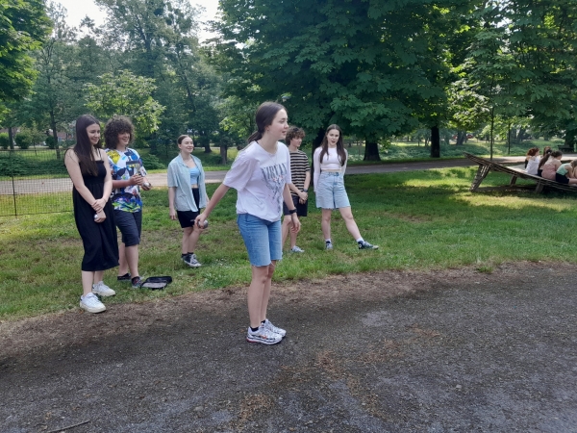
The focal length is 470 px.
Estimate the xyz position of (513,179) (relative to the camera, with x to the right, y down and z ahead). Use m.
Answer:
(6.65, -1.10, 13.97)

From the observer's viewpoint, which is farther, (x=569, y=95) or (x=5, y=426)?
(x=569, y=95)

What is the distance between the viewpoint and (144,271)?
19.7 feet

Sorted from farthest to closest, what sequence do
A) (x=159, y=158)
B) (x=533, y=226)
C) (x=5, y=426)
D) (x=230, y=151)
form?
(x=230, y=151) > (x=159, y=158) > (x=533, y=226) > (x=5, y=426)

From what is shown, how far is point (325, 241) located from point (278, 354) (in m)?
3.66

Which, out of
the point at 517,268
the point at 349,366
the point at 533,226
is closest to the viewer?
the point at 349,366

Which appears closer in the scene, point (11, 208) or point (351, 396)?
point (351, 396)

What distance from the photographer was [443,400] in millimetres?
2912

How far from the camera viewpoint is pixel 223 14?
1392cm

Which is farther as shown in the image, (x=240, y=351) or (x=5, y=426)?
(x=240, y=351)

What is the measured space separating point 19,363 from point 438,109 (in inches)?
497

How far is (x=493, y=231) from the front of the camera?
8.09 metres

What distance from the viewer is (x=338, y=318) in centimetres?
430

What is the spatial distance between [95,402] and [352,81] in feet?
34.2

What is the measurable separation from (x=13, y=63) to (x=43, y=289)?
38.2ft

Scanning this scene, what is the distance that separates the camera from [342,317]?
4.35 metres

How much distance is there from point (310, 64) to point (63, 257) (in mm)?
7714

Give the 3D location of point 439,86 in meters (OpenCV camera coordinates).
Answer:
(3.94, -3.42, 12.36)

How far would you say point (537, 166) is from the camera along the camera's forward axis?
1334 centimetres

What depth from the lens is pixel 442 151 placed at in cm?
4566

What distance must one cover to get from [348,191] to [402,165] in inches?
423

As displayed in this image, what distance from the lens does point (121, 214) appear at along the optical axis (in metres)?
5.11

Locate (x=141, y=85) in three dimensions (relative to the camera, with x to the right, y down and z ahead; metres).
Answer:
(-8.69, -7.78, 27.94)
